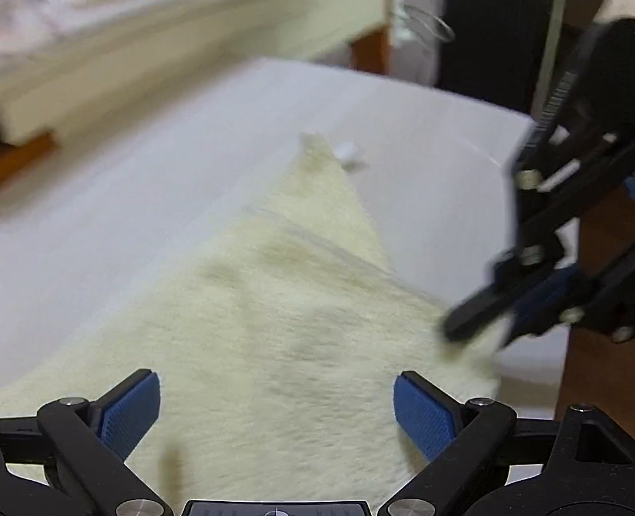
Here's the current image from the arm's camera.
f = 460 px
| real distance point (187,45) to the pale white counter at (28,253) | 27.8 centimetres. |
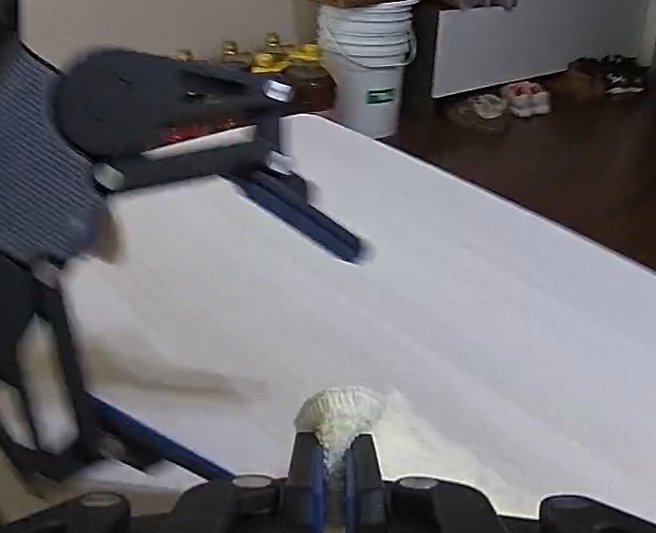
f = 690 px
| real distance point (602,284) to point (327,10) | 166.7 centimetres. |
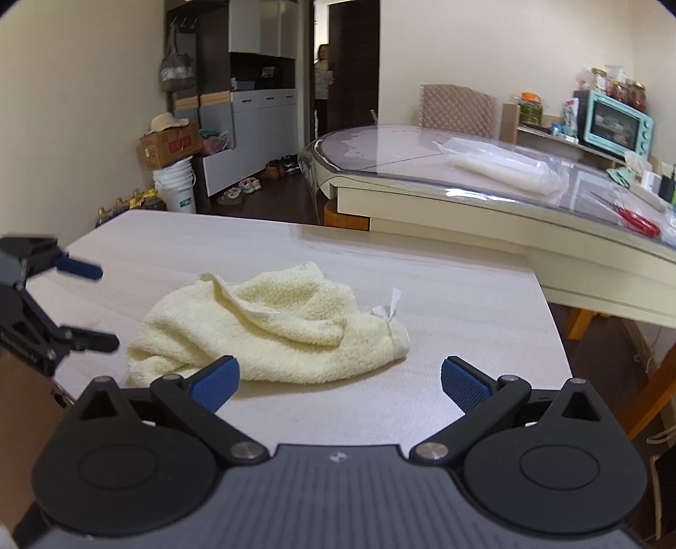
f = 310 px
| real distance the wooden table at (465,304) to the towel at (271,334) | 19.8 centimetres. |
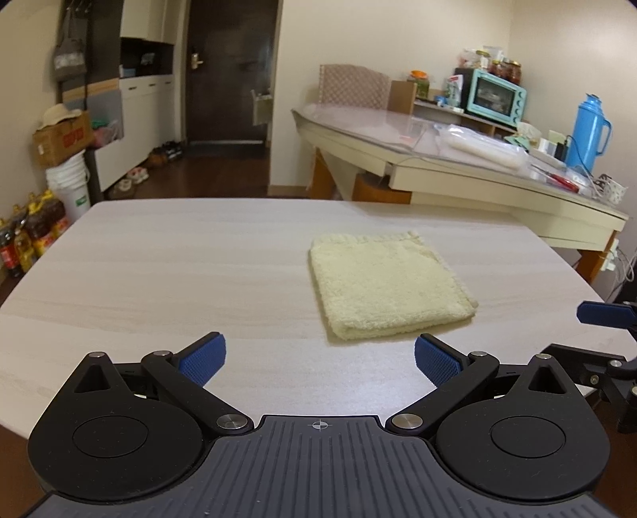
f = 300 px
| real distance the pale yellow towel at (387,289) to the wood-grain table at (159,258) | 23.8 centimetres. |
